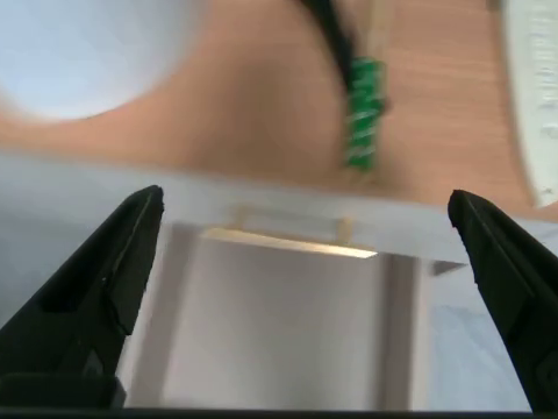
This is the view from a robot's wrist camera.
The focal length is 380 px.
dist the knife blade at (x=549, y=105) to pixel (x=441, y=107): 6cm
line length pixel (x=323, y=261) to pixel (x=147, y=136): 41cm
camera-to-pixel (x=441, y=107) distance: 22cm
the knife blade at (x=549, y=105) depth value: 21cm
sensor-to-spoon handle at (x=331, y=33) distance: 22cm
